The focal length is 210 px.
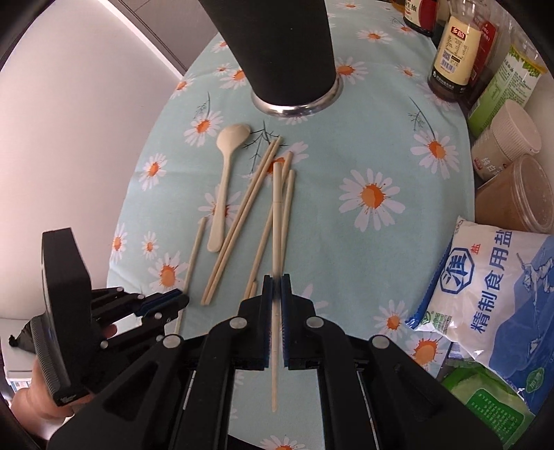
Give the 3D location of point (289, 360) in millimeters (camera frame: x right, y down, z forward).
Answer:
(5, 46, 65)

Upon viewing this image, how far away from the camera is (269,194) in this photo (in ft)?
0.69

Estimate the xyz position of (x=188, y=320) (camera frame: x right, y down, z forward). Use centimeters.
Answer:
(-9.7, 10.2, 21.0)

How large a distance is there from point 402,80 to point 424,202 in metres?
0.17

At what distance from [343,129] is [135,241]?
305 mm

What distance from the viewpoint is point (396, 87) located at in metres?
0.19

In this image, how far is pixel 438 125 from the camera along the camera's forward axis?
0.543 ft

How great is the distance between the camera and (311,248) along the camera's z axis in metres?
0.19

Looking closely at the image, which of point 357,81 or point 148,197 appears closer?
point 357,81

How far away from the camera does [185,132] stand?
10.45 inches

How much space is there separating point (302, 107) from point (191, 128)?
0.16m

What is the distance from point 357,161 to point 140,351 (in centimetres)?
26.0

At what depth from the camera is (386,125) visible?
7.30 inches

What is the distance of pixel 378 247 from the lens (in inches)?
6.70

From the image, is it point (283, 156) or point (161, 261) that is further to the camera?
point (161, 261)

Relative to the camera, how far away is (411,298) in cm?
15.2
